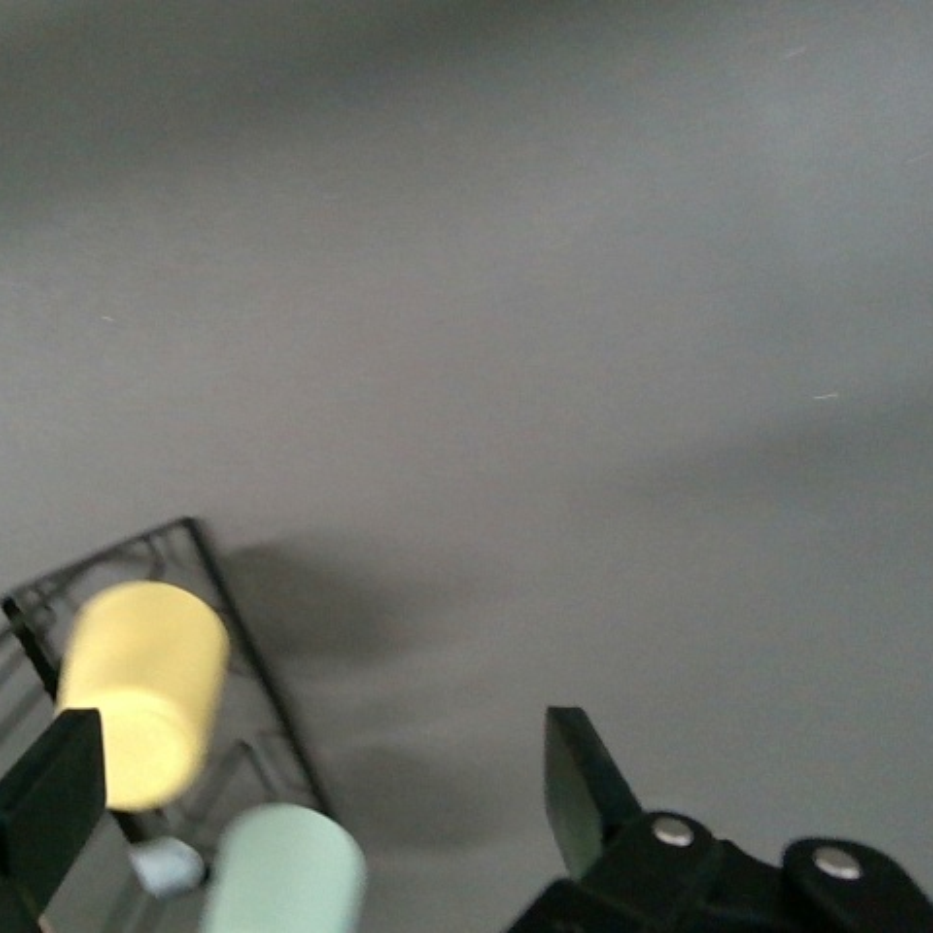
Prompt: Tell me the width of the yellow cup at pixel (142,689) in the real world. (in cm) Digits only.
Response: 6.8

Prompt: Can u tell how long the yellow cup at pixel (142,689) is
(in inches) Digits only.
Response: 4.1

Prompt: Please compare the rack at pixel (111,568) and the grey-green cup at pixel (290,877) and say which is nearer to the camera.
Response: grey-green cup

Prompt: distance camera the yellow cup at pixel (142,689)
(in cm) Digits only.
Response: 30.3

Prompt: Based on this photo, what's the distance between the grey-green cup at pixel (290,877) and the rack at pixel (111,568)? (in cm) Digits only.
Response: 20.3

